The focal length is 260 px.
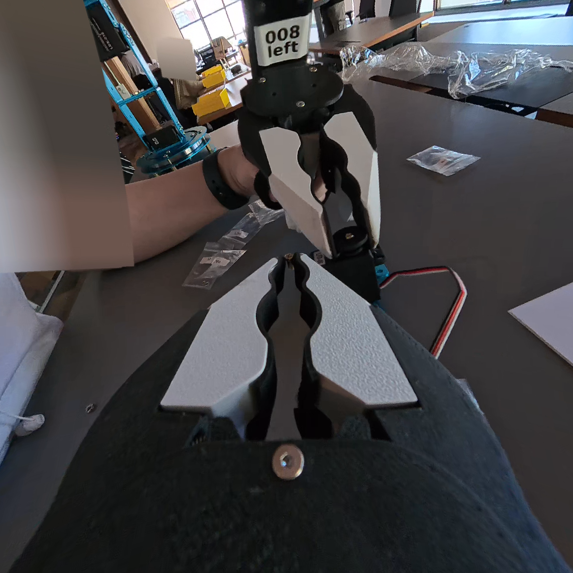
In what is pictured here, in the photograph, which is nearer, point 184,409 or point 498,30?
point 184,409

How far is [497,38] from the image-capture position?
1.435 meters

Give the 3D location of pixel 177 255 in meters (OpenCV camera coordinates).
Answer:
(-0.137, -0.040, 0.332)

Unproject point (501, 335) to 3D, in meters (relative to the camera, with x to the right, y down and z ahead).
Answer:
(0.128, 0.029, 0.153)

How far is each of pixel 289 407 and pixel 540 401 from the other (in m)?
0.132

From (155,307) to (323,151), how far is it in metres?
0.225

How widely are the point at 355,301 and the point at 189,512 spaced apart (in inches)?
2.95

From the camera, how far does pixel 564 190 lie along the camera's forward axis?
20.2 centimetres

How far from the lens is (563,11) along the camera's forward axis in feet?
7.452

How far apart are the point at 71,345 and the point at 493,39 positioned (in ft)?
7.790

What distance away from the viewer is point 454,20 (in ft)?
10.789

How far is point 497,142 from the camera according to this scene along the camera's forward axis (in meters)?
0.266

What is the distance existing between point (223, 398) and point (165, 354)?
0.025 m

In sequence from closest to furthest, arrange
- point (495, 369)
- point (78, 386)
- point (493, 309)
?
point (495, 369), point (493, 309), point (78, 386)

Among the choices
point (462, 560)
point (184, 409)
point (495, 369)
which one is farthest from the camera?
point (495, 369)

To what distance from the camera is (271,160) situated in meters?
0.164

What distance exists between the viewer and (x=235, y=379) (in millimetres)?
71

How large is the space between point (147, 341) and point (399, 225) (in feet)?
0.855

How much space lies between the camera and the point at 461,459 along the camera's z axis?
0.054m

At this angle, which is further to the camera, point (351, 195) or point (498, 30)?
point (498, 30)

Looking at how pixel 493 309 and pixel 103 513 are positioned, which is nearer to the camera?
pixel 103 513

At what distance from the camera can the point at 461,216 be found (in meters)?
0.220

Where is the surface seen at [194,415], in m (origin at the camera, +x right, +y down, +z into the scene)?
(-0.022, 0.030, 0.064)
